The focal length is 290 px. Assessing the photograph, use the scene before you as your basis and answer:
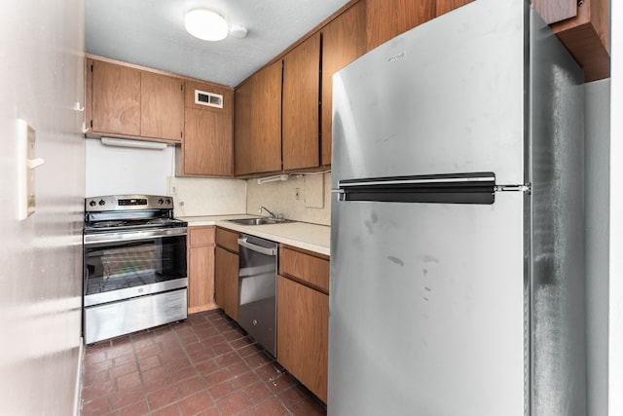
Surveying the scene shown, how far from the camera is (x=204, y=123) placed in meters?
3.08

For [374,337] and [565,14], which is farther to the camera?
[374,337]

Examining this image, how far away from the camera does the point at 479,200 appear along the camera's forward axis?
77cm

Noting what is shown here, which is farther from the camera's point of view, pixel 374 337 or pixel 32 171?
pixel 374 337

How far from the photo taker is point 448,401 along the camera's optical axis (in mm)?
829

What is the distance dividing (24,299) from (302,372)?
5.18 ft

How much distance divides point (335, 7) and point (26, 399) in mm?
2144

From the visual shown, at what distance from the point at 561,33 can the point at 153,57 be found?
2.80 metres

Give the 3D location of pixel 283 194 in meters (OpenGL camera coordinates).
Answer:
(-0.28, 0.14, -2.98)

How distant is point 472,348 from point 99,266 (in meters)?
2.57

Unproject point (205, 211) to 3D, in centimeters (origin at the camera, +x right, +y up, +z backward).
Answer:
(-123, -5, -341)

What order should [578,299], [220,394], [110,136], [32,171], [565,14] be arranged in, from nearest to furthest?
[32,171]
[565,14]
[578,299]
[220,394]
[110,136]

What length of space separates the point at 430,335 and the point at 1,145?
989mm

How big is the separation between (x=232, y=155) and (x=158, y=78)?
987 millimetres

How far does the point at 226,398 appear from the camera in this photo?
169 centimetres

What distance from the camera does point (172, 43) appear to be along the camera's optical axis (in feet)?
7.42

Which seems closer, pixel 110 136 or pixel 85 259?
pixel 85 259

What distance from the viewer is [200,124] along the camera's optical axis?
3.05 meters

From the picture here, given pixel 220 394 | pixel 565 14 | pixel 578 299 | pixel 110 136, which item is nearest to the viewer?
pixel 565 14

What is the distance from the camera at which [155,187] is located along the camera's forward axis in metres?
3.09

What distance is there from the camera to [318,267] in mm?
1588

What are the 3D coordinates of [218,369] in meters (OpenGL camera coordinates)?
(-0.62, -1.08, -1.95)

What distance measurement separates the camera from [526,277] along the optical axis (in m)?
0.70
